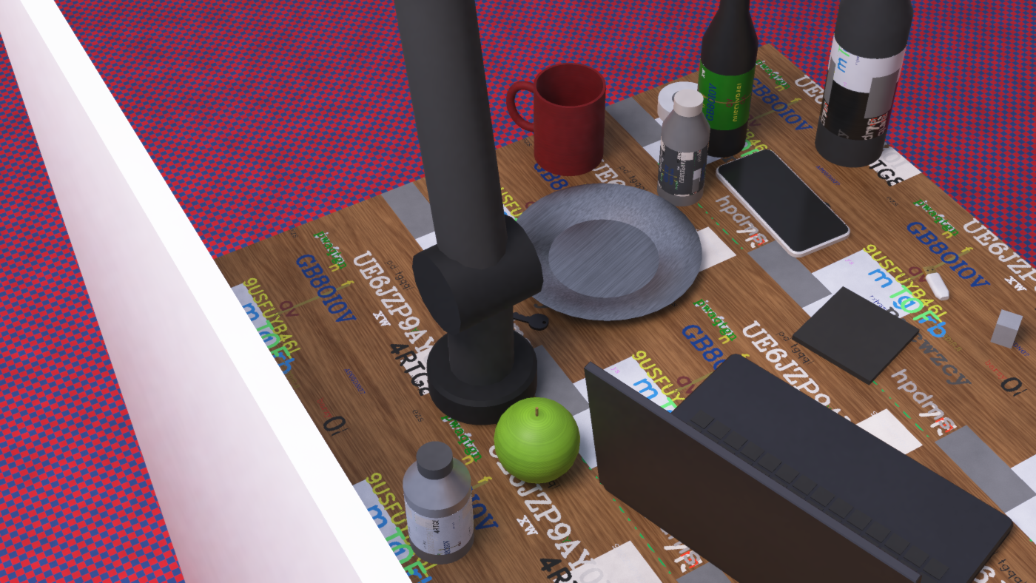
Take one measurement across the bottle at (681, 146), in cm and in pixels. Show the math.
Actual span ≈ 5.0 cm
Edges: (660, 145), (707, 149)
Span in pixels = sqrt((707 - 660)^2 + (149 - 145)^2) = 47 px
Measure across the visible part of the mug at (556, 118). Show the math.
Actual span ≈ 12.0 cm
Edges: (556, 64), (556, 174)
Span in pixels = 174 - 64 = 110 px
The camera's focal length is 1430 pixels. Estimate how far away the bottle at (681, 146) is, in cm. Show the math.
Depth = focal length * actual span / span in pixels = 1430 * 5.0 / 47 = 152.1 cm
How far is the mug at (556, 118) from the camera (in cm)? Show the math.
Depth = focal length * actual span / span in pixels = 1430 * 12.0 / 110 = 156.0 cm
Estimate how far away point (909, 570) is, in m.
1.006
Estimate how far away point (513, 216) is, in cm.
154.4
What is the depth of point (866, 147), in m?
1.571
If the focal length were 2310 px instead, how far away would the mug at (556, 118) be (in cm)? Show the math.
Depth = focal length * actual span / span in pixels = 2310 * 12.0 / 110 = 252.0 cm
